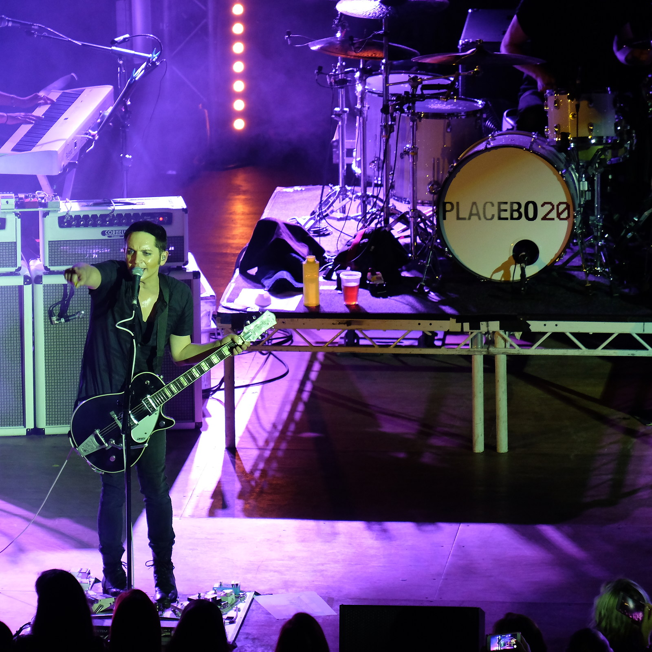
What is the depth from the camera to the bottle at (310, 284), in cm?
3669.6
